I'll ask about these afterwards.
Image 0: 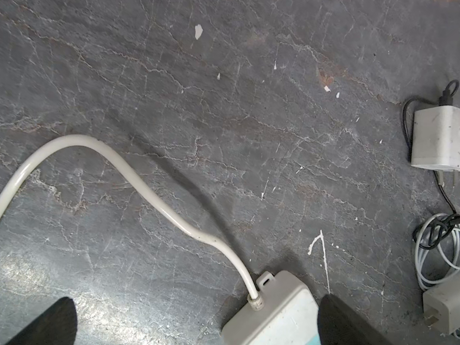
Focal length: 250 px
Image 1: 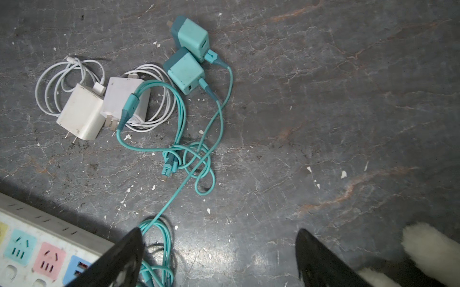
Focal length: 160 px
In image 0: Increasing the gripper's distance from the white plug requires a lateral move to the left.
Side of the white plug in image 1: left.
